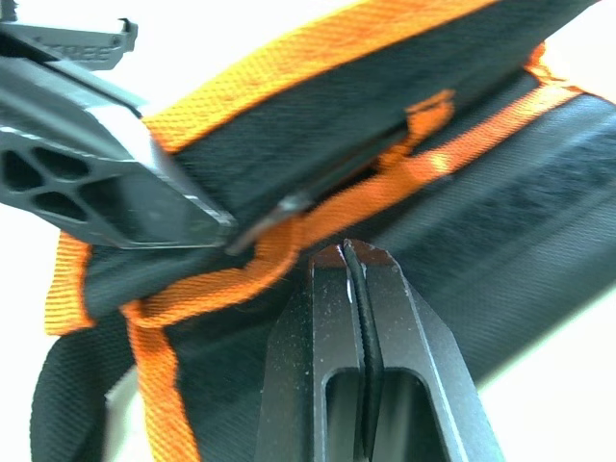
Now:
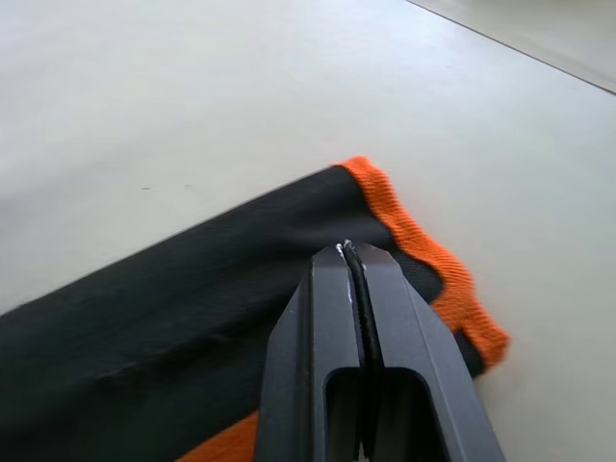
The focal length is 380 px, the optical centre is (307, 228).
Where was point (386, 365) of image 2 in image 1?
on the gripper
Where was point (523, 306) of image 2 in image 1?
out of view
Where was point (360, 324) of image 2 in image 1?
on the gripper
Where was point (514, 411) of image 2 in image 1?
out of view
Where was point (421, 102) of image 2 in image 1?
out of view
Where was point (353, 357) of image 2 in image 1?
on the gripper
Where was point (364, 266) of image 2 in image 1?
on the gripper
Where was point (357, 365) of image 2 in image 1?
on the gripper
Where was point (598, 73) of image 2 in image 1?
out of view
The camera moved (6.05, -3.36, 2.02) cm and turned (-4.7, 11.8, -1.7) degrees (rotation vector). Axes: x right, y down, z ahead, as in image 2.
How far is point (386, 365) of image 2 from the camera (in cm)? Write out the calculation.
Match in image 1: it moves with the camera, so can't triangulate
Depth by eye ≈ 5.8 cm
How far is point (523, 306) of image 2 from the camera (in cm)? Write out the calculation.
Match in image 1: out of view, so can't triangulate
Depth by eye ≈ 9.2 cm
